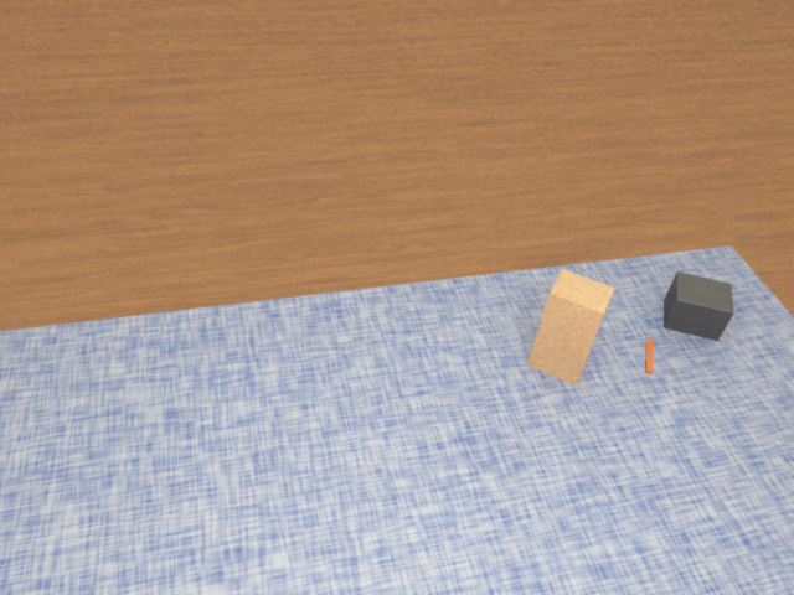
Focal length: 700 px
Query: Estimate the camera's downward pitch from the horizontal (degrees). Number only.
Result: 44
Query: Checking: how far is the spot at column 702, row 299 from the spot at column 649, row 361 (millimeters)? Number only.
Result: 124
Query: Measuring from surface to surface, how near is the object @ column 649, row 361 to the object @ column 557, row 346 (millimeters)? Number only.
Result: 83
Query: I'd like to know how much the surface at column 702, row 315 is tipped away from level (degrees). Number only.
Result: 90
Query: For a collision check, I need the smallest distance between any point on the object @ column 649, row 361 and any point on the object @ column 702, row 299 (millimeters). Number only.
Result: 38
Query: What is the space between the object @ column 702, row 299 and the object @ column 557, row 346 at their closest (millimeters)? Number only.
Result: 151
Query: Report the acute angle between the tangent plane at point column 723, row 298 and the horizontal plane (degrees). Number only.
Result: 0
